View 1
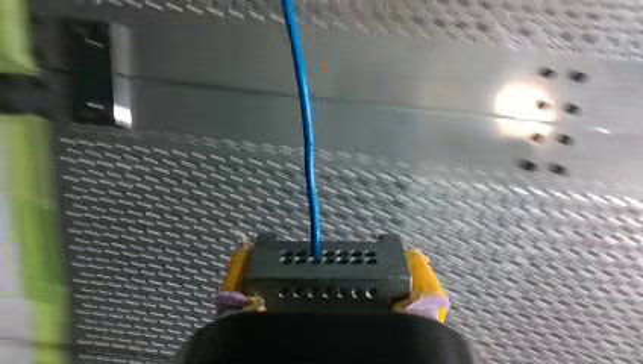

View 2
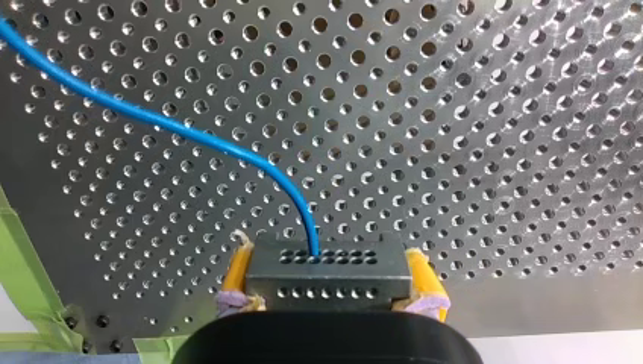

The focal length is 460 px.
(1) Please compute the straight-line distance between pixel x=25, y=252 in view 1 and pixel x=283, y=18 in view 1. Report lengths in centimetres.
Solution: about 39.0 centimetres
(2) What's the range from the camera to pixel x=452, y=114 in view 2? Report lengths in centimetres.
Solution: about 28.1 centimetres
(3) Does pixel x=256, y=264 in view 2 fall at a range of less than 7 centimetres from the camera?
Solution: nope
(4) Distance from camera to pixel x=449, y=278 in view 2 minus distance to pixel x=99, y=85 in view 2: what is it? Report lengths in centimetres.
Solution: about 6.0 centimetres
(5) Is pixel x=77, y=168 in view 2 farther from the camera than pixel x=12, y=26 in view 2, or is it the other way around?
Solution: pixel x=77, y=168 in view 2
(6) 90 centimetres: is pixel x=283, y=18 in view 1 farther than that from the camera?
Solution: nope
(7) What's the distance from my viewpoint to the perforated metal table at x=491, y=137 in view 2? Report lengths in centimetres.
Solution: about 29.3 centimetres
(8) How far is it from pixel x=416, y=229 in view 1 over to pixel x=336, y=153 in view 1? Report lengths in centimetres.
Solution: about 11.9 centimetres
